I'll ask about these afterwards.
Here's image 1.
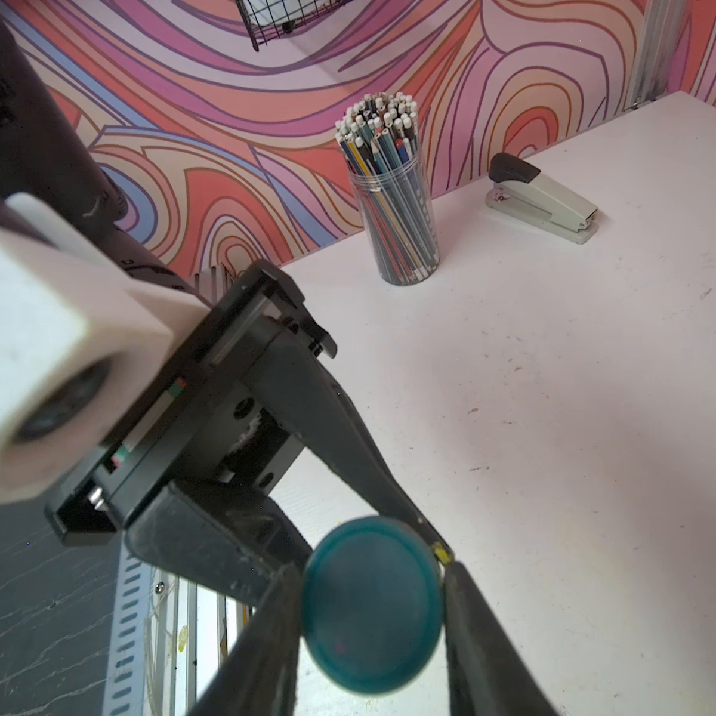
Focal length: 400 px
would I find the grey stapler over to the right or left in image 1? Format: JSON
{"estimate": "right"}
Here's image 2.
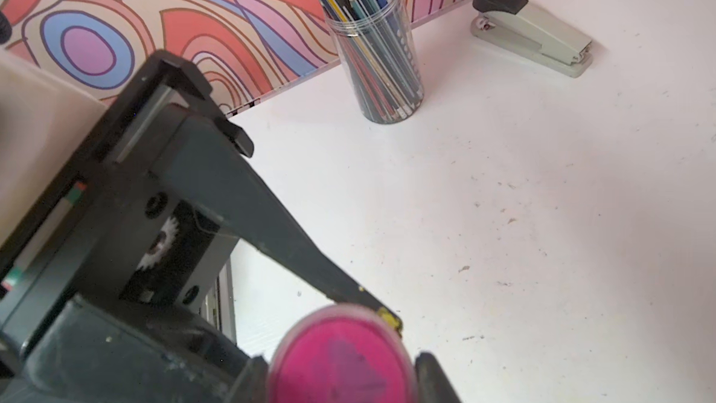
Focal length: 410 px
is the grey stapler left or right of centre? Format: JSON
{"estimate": "right"}
